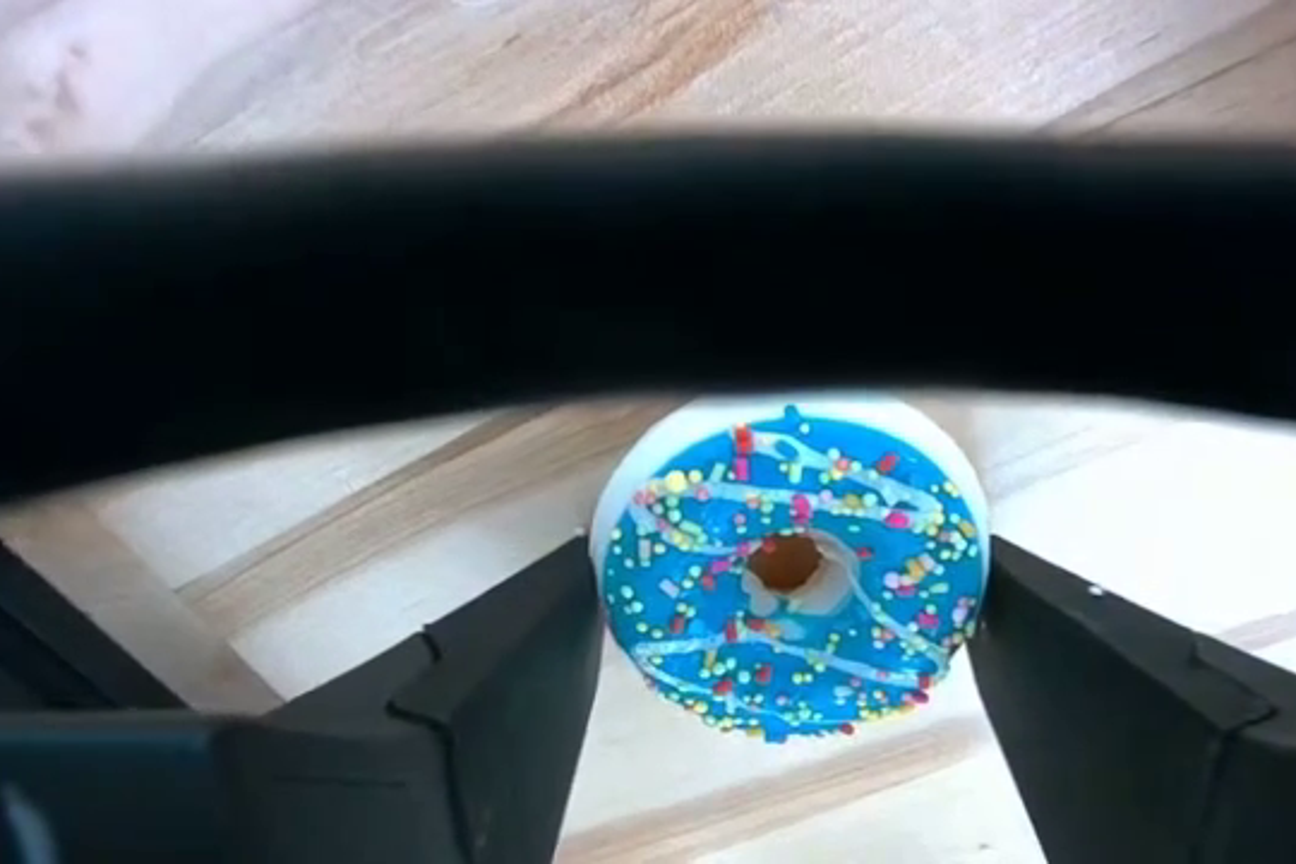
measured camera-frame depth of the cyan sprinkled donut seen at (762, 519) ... 89 mm.
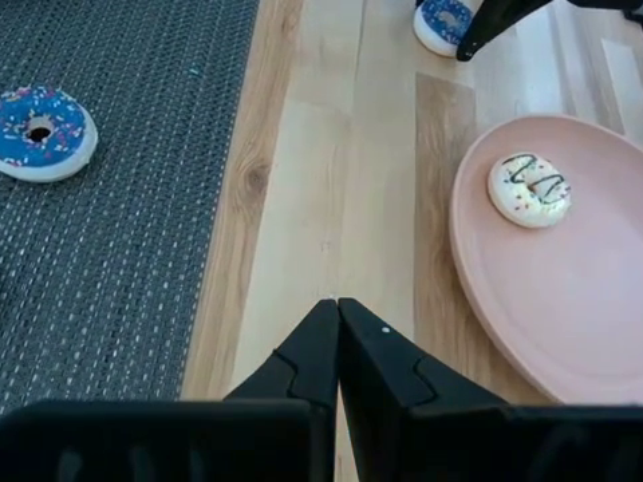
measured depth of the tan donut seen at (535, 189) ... 270 mm.
